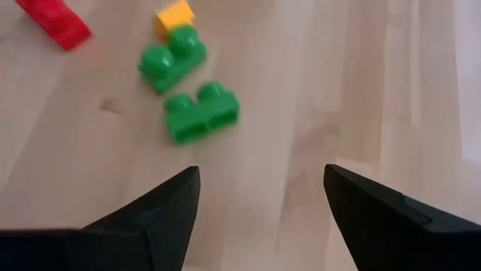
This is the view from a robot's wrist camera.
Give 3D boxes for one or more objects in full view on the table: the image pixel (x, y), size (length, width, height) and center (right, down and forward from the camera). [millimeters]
1. green toy building block: [186, 120], [62, 38, 36], [-37, -21, 221] mm
2. green toy building block: [162, 65], [62, 29, 40], [-62, -68, 229] mm

